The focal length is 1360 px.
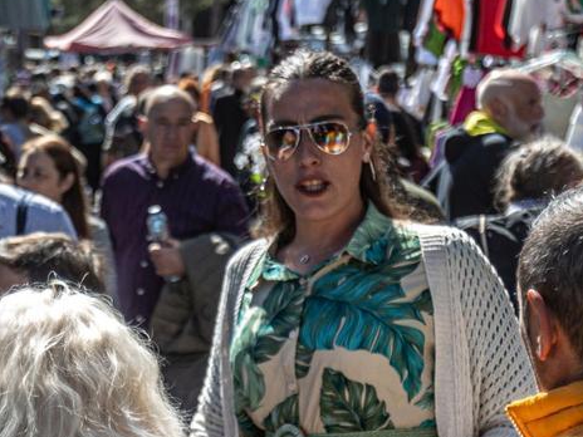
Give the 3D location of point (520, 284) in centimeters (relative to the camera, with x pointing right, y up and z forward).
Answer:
(31, -9, 187)

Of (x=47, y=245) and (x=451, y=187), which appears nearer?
(x=47, y=245)

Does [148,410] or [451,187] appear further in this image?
[451,187]

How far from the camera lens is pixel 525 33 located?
33.0 feet

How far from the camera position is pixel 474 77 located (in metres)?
11.2

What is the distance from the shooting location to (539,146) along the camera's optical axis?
4794mm

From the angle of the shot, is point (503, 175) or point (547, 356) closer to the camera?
point (547, 356)

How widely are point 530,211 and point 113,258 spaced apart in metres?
2.31

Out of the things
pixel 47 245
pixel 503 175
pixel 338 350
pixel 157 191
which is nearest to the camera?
pixel 338 350

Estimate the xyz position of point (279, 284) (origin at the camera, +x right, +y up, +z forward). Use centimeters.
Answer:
(-3, -15, 301)

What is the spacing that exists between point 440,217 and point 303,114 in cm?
195

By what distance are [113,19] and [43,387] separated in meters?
28.6

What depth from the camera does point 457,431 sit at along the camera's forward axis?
2816 millimetres

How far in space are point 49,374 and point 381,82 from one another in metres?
11.3

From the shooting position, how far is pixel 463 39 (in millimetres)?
11443

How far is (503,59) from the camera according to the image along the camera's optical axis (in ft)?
36.8

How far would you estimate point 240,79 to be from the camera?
15783 mm

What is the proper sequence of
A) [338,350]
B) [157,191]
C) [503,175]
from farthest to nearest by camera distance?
[157,191] → [503,175] → [338,350]

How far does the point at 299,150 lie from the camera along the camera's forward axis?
9.95 ft

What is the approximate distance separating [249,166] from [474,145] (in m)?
1.84

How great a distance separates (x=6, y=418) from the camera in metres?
1.92

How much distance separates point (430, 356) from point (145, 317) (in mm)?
3192

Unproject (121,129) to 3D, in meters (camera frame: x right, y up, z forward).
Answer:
(-1.61, 0.83, 12.83)
